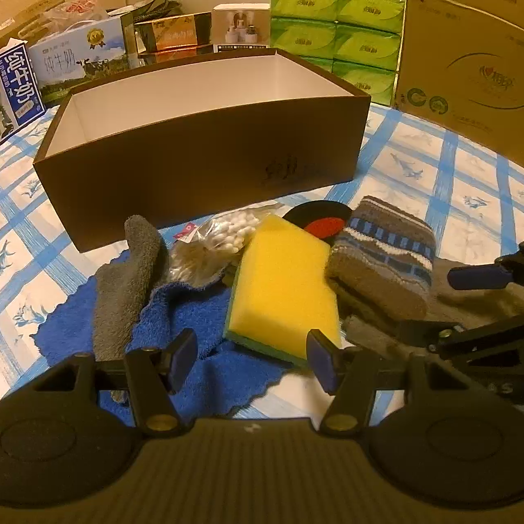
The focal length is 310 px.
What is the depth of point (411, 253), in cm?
24.1
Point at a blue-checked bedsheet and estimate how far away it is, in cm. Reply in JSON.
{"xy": [7, 263], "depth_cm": 28.8}
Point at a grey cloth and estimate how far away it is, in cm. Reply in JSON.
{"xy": [469, 308], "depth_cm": 21.6}
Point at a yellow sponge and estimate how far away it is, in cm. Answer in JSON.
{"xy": [282, 297], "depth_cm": 18.8}
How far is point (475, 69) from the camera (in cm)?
36.6
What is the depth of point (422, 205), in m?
0.340
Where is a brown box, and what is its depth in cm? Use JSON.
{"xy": [244, 128], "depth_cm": 26.3}
